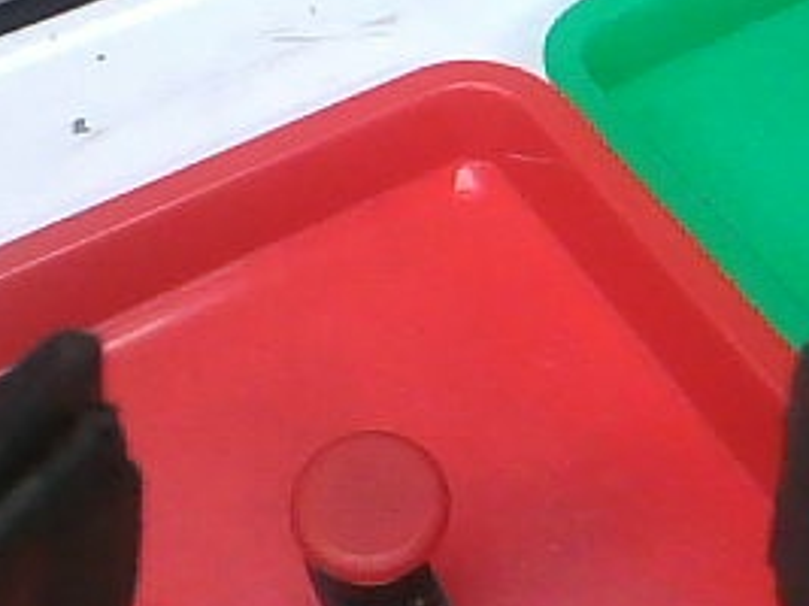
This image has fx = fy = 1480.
> To grasp the red button, what opening width is needed (centimetres)? Digits only.
3.7
> Would you say the red tray or the red button is farther from the camera?
red tray
